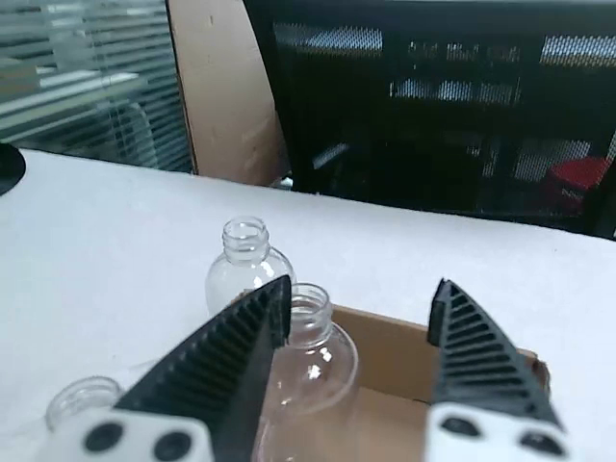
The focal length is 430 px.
Input: Guess how far the spot at pixel (573,334) is from the lens.
A. 194 mm B. 517 mm C. 317 mm D. 119 mm
Output: C.
Input: is the spot at pixel (554,16) more distant from the lens than the spot at pixel (400,146)
A. Yes B. No
Output: B.
Input: How far does the spot at pixel (73,187) lie from the point of view of this shot?
A. 562 mm B. 260 mm
Output: A.
Input: Is the spot at pixel (504,21) nearer the camera than the spot at pixel (122,280), or is it the reverse?
A. the spot at pixel (122,280) B. the spot at pixel (504,21)
Output: A.
